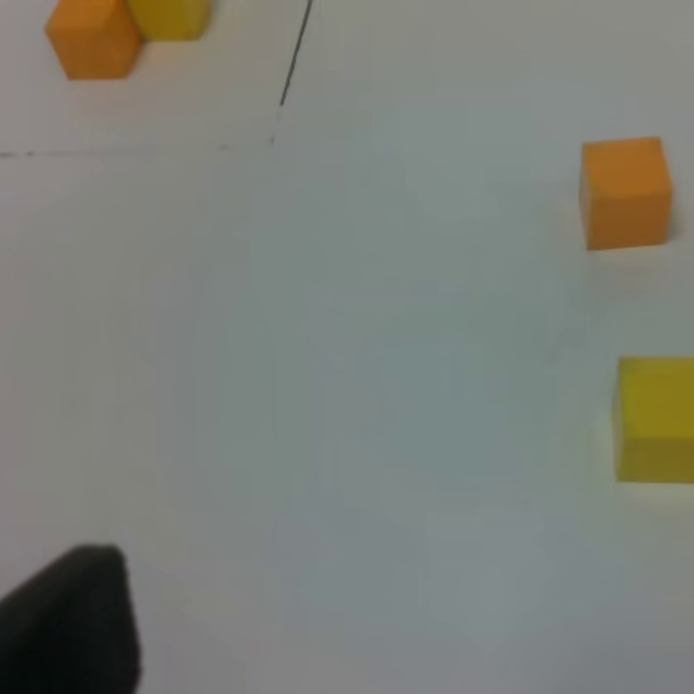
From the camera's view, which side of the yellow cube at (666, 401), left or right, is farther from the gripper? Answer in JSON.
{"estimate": "right"}
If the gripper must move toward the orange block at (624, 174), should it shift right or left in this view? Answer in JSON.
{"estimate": "right"}
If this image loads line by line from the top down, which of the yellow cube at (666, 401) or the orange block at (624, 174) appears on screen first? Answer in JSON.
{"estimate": "the orange block"}
